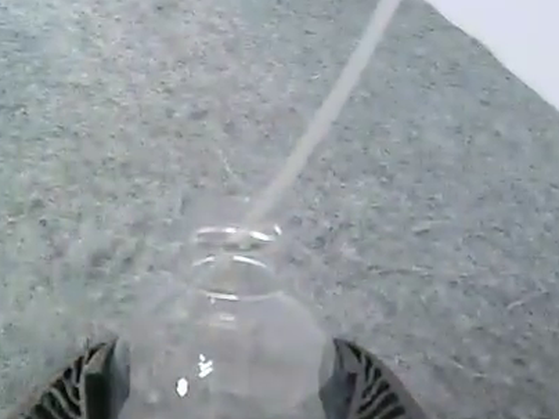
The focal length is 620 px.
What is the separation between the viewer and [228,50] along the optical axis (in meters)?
0.376

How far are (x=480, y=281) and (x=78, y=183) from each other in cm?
20.5

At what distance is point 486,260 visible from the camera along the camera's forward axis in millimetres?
332

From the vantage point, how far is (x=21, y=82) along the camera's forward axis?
0.320 m

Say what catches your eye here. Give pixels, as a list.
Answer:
- clear bottle [227, 385]

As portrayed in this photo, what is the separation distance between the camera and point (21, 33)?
1.116 ft

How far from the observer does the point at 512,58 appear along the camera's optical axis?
1.476 feet

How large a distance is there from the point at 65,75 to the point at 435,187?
0.691 ft

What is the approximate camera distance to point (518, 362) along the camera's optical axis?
0.293 m

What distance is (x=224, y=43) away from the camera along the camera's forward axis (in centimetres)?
37.9

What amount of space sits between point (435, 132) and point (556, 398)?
167 mm

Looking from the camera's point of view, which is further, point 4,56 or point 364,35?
point 364,35

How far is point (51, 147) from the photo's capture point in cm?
29.9

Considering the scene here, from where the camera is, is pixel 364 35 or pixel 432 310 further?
pixel 364 35

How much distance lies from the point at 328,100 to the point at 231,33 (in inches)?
2.89

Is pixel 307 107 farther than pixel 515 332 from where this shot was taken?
Yes

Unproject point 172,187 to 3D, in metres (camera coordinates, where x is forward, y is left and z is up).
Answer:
(0.303, 0.052, 0.011)

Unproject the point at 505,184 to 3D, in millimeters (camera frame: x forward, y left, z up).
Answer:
(371, -131, 14)
